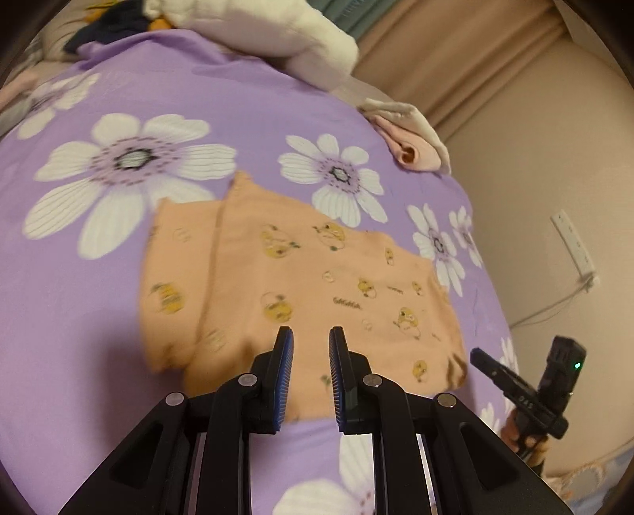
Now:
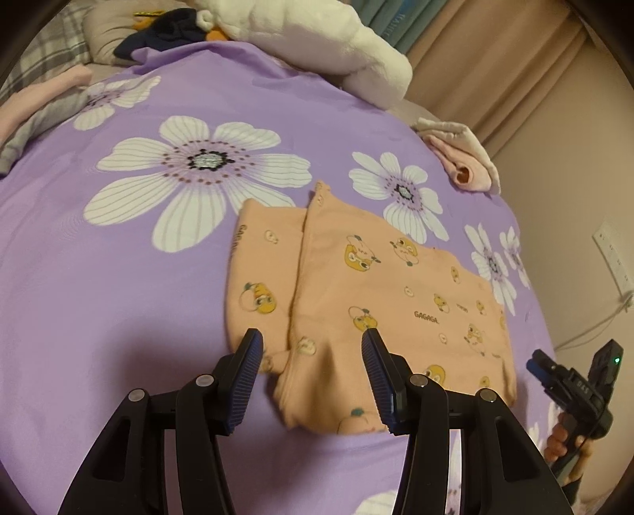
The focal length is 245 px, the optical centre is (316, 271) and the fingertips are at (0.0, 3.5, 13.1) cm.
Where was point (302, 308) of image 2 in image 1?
[212, 301]
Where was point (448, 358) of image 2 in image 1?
[372, 345]
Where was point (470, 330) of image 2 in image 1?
[401, 314]
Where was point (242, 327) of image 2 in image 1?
[151, 326]
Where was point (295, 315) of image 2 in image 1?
[206, 308]
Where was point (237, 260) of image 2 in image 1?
[148, 262]
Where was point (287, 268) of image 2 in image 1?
[198, 264]
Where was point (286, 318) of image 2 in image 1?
[196, 313]
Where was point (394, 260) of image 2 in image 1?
[315, 245]
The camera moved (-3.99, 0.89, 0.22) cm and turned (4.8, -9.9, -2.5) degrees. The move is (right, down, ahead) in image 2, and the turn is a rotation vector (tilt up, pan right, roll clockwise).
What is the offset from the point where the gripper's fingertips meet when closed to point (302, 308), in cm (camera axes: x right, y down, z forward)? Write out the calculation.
In image 1: (212, 301)
Lens distortion: too large to triangulate
Depth by eye ≈ 17.5 cm
Right of the camera = (x - centre x) × depth / focal length = (302 - 316) × 17.5 / 245 = -1.0 cm
Down from the camera = (y - centre y) × depth / focal length = (308 - 271) × 17.5 / 245 = 2.6 cm
From the fingertips = (right, down, depth) - fingertips = (-1.0, 2.6, 17.5) - (0.0, 3.5, 13.1) = (-1.0, -0.9, 4.4) cm
Is that point where the fingertips would close? no
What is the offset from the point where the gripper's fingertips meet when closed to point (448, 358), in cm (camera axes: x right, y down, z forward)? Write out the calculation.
In image 1: (372, 345)
Lens distortion: too large to triangulate
Depth by eye ≈ 20.1 cm
Right of the camera ≈ 12.8 cm
Down from the camera ≈ 8.4 cm
From the fingertips = (right, down, depth) - fingertips = (12.8, 8.4, 20.1) - (0.0, 3.5, 13.1) = (12.8, 4.9, 7.0) cm
Is that point where the fingertips would close? no
